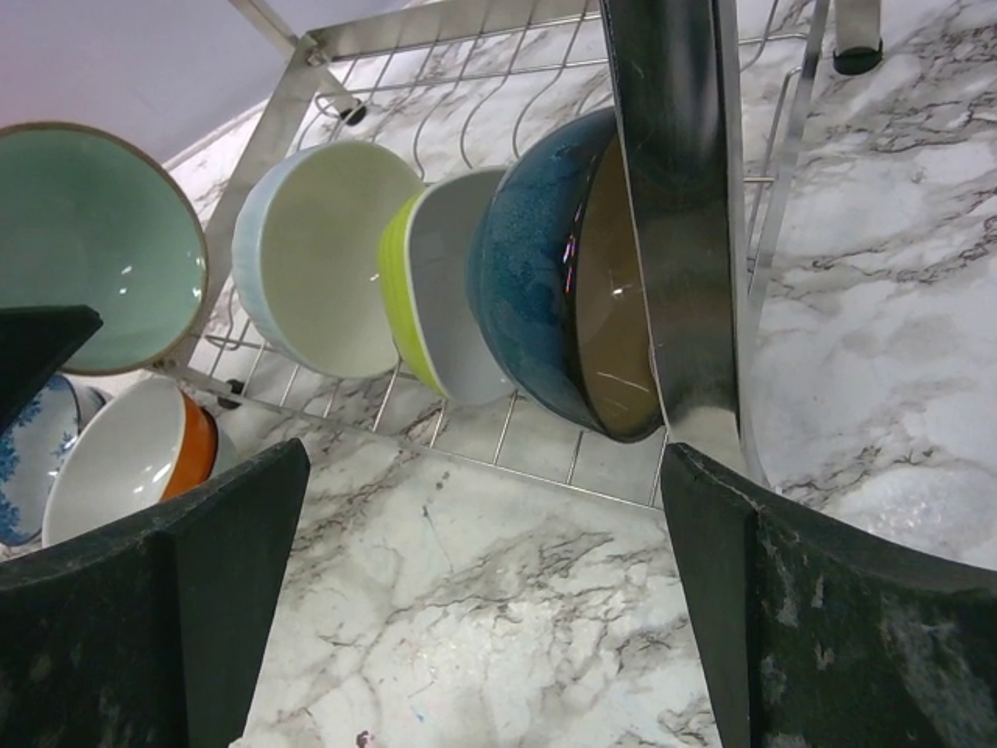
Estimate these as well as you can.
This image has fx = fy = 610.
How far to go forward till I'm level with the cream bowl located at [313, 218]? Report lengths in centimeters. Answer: Around 16.8 cm forward.
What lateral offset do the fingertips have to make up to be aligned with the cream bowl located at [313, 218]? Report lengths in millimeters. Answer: Estimate: 85 mm left.
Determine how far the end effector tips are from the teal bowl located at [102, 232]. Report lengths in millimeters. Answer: It's 277 mm.
